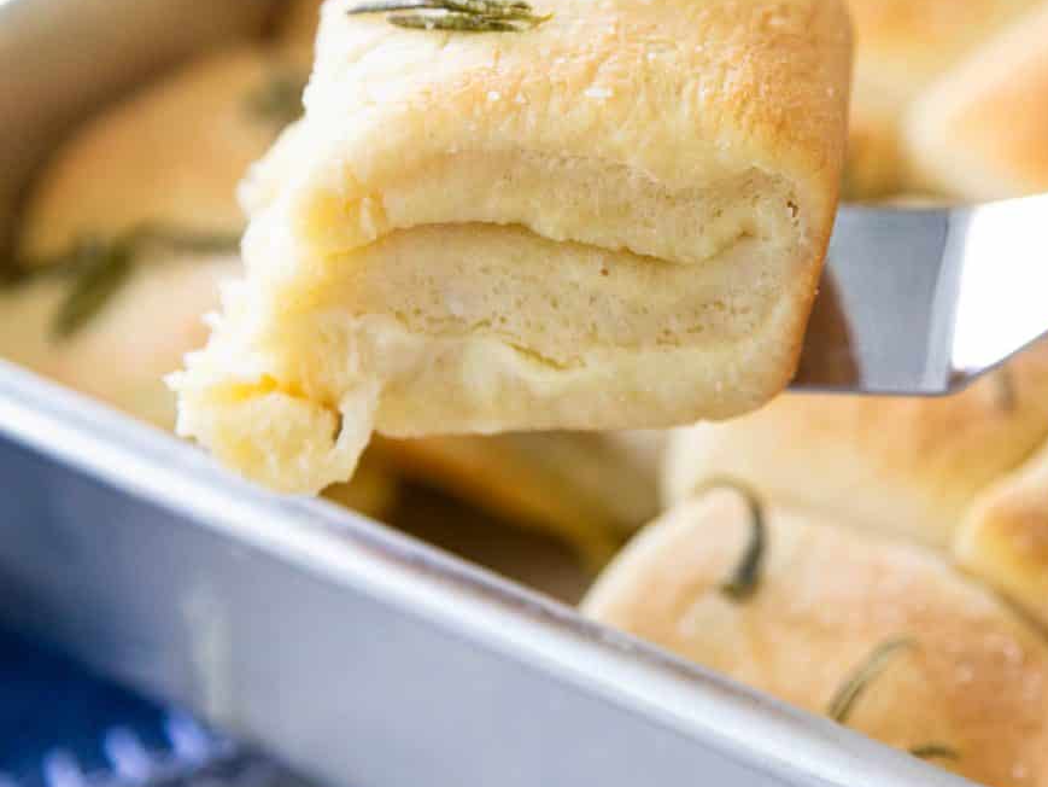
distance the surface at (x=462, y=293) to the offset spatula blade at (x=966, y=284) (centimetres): 5.5
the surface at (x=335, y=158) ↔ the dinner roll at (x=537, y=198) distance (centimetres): 2.0
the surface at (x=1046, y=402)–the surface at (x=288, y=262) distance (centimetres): 12.2
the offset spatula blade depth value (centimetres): 30.2
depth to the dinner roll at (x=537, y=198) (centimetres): 27.8
